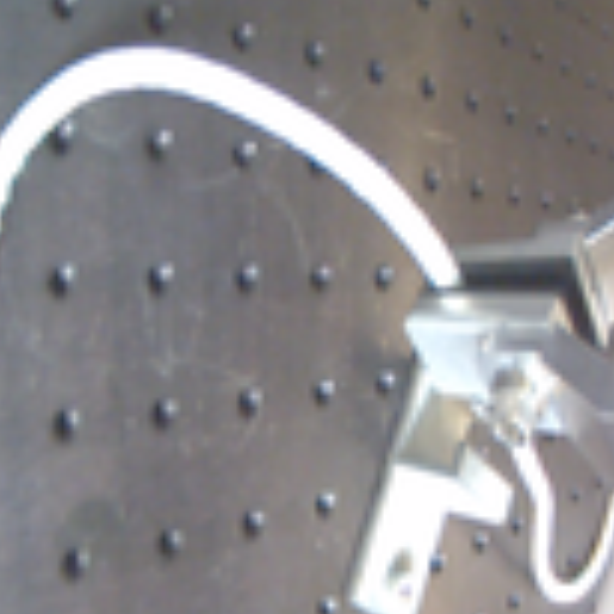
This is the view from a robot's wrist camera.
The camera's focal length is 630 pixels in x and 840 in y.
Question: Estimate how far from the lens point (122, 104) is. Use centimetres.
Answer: 14.1 cm

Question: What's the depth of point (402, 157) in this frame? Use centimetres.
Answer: 19.6 cm

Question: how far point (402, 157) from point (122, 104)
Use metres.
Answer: 0.092 m

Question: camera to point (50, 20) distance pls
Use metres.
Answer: 0.130 m

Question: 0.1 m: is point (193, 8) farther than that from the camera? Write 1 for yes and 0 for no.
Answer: 1

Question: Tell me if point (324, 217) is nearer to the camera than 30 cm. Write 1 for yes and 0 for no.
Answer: 1

